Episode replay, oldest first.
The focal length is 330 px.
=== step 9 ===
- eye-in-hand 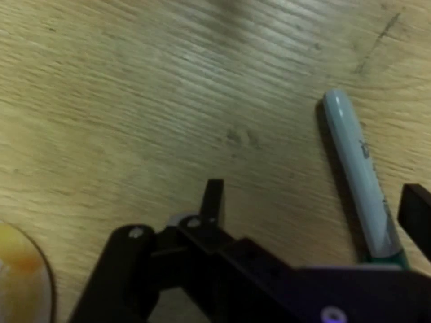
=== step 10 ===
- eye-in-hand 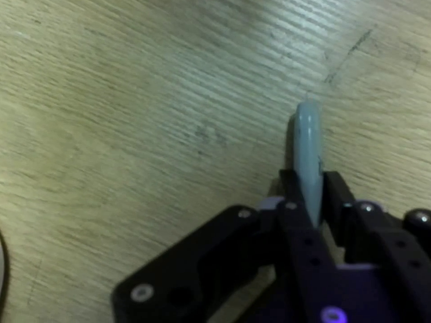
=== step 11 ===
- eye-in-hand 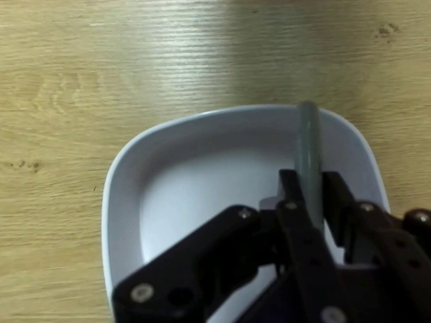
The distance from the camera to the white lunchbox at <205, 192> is 26 centimetres.
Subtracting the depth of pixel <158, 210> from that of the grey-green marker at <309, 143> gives -10 centimetres.
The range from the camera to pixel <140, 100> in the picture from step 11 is 27 centimetres.
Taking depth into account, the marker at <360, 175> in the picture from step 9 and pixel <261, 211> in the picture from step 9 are 5 centimetres apart.
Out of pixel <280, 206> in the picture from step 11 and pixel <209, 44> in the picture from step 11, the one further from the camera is pixel <209, 44> in the picture from step 11.
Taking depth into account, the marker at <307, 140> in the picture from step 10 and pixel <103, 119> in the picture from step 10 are 11 centimetres apart.
